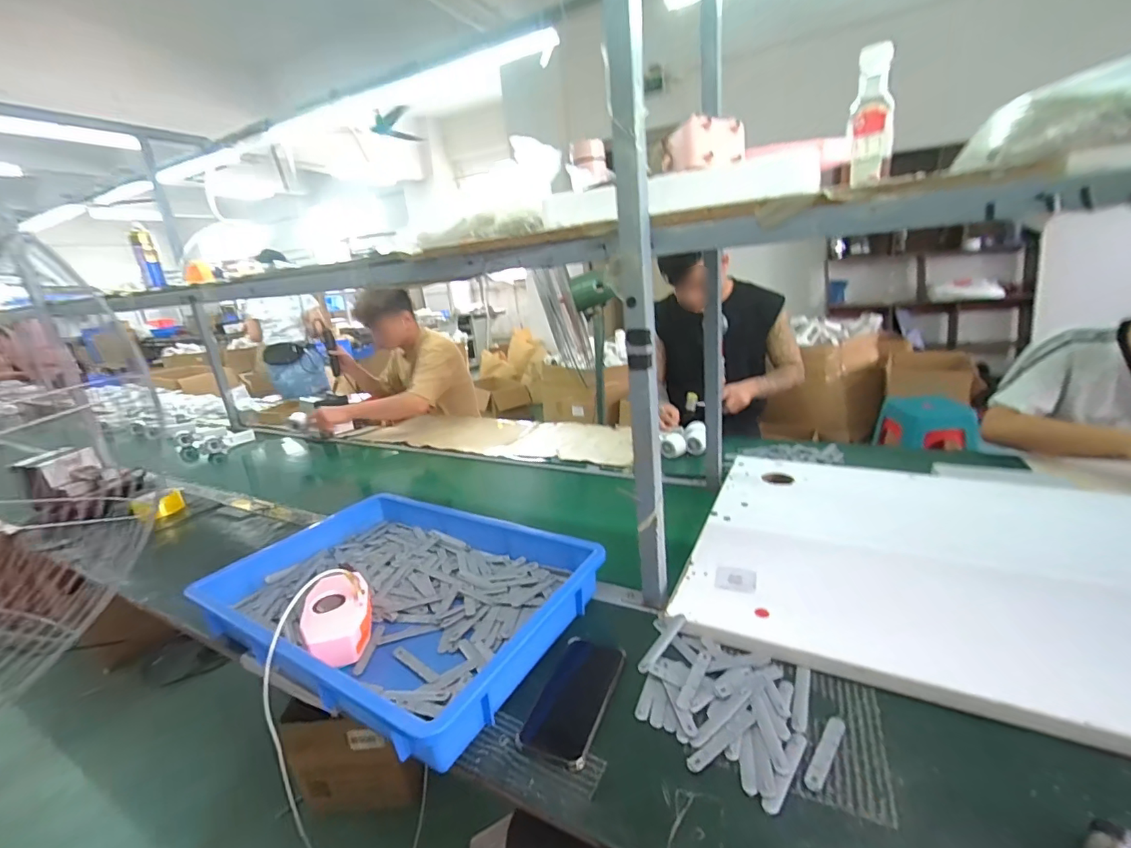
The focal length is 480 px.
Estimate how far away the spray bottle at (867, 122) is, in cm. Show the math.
Edge pixels: (873, 44), (868, 185)
Real size ≈ 21.7 cm
Apparent size = √((873 - 868)² + (185 - 44)²) = 141 px
Depth = focal length × real size / apparent size = 480 × 21.7 / 141 = 73.9 cm
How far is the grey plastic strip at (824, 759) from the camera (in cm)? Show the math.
Edge pixels: (839, 717), (810, 791)
Real size ≈ 8.1 cm
Apparent size = √((839 - 810)² + (791 - 717)²) = 79 px
Depth = focal length × real size / apparent size = 480 × 8.1 / 79 = 49.2 cm
